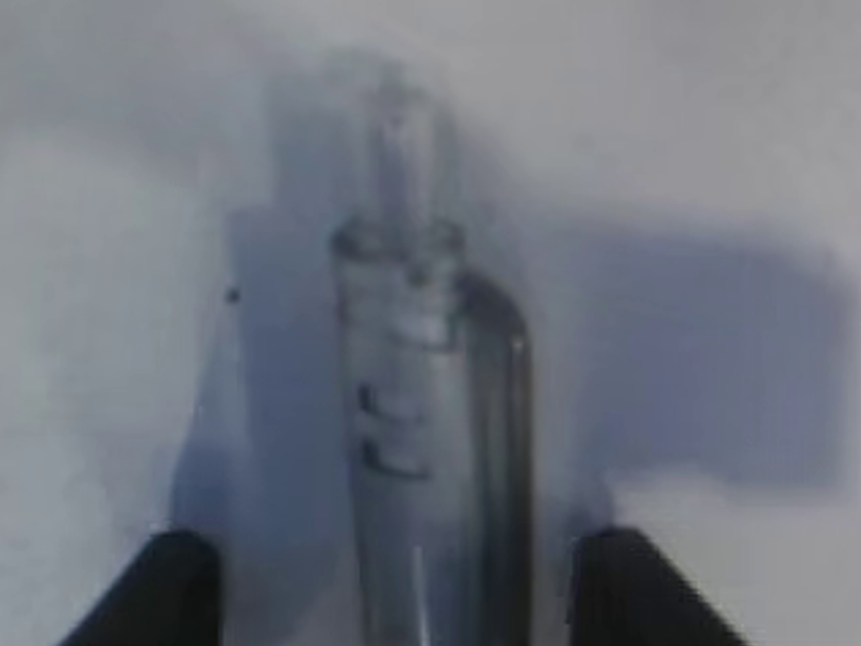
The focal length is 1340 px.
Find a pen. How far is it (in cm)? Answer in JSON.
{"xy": [437, 344], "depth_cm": 10.2}
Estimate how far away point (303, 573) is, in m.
0.12
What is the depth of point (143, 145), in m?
0.11
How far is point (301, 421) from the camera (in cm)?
11.4
